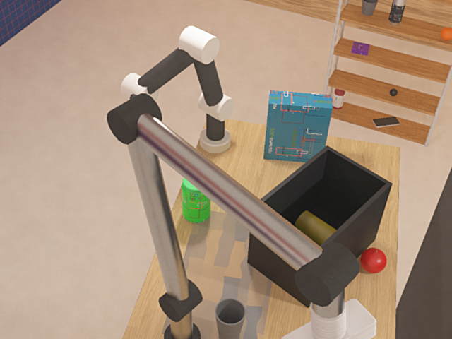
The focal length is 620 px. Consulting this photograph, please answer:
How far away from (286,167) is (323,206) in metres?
0.196

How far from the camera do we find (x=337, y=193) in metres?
1.673

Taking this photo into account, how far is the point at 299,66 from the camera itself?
3.884 meters

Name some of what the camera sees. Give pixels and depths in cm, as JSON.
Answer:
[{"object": "jar", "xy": [194, 203], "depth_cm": 164.5}]

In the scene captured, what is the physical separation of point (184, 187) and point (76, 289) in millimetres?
1238

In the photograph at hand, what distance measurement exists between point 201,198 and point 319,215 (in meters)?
0.346

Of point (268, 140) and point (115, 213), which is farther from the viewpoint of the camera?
point (115, 213)

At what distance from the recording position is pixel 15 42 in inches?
157.17

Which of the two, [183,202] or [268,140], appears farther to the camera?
[268,140]

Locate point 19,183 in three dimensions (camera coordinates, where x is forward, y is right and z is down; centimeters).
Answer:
(308.5, -103.0, 7.2)

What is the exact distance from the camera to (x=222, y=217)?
172.5cm

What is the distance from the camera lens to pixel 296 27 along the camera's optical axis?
421.9cm

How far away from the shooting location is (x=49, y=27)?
4.131 m

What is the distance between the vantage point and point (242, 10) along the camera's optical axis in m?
4.354

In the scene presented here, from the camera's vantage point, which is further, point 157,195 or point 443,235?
point 443,235

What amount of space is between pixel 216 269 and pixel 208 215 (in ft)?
0.568

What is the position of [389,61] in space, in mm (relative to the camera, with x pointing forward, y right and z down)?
(3200, 845, -557)

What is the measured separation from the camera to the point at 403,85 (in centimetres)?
377.5
